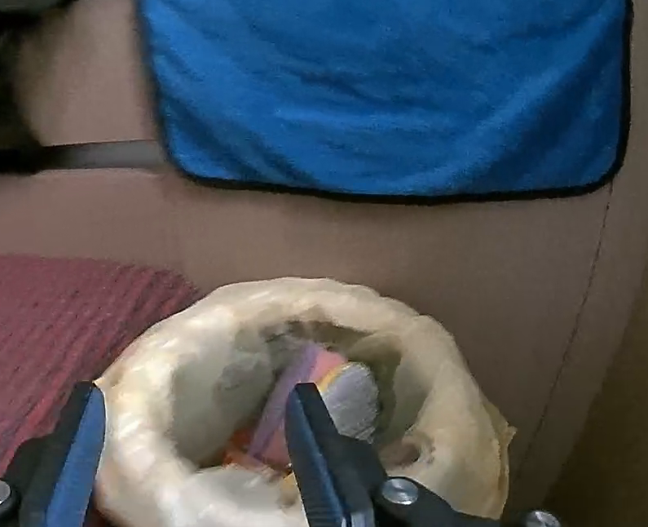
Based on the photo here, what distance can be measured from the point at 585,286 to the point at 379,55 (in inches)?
9.73

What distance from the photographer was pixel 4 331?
350mm

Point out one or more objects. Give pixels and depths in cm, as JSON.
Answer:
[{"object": "pale yellowish plastic bag", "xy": [197, 489], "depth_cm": 22.8}]

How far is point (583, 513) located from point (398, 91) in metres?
0.41

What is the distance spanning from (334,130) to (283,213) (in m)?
0.09

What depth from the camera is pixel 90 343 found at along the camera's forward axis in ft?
1.13

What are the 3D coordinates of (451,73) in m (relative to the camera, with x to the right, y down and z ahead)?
(0.090, -0.124, 0.313)

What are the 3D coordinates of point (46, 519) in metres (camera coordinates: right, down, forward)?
(-0.040, 0.040, 0.060)

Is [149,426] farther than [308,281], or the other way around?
[308,281]

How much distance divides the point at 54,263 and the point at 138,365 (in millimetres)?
205

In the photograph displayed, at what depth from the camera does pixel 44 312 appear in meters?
0.38

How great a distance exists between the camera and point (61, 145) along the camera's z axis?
15.62 inches

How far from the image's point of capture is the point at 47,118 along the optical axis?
383 millimetres

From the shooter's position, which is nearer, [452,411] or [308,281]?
[452,411]

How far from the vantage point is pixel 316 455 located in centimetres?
9.4

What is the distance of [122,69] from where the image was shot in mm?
355

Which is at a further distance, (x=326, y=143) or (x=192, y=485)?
(x=326, y=143)

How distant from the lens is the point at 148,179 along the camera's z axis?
0.40 meters
